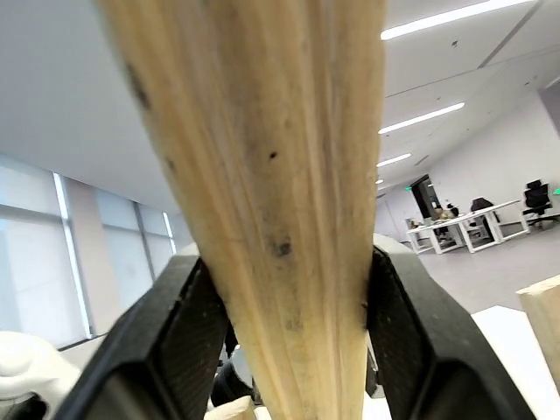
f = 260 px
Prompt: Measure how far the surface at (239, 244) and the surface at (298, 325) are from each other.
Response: About 3.0 centimeters.

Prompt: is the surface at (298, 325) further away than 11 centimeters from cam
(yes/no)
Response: No.

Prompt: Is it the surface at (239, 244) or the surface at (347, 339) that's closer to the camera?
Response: The surface at (239, 244).

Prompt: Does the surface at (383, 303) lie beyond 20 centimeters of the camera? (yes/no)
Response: No.

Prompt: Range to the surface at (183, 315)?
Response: About 5.9 centimeters.

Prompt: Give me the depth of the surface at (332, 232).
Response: About 6.1 centimeters.

